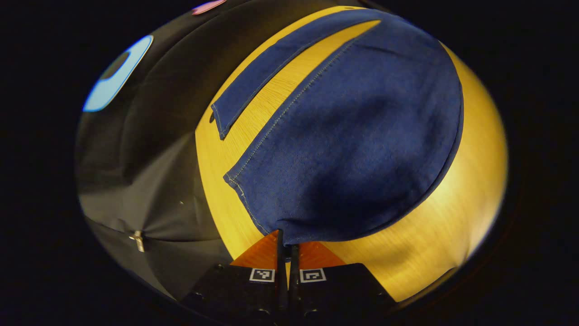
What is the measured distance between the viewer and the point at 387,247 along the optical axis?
8.7 cm

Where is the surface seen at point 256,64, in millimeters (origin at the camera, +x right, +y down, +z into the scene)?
(-78, -271, 259)

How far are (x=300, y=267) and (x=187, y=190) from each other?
0.52 metres

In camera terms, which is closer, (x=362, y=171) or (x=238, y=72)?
(x=362, y=171)

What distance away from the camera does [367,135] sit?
112 mm

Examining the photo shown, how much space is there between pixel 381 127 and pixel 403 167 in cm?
4.4

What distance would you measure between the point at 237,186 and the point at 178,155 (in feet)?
1.33

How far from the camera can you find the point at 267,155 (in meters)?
0.18

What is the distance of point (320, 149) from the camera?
0.455 feet

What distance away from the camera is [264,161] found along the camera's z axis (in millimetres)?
184

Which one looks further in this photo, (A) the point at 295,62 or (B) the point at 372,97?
(A) the point at 295,62

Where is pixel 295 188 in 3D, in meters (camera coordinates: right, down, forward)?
(0.007, 0.027, 0.150)

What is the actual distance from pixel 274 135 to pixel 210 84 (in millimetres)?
387

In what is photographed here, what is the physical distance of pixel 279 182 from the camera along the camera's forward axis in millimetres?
165

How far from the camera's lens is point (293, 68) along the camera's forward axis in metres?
0.19

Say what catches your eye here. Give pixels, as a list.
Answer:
- light wooden table (453, 226)
- black cloth wall (149, 149)

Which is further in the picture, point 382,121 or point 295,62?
point 295,62

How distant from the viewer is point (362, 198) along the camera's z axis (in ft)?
0.35
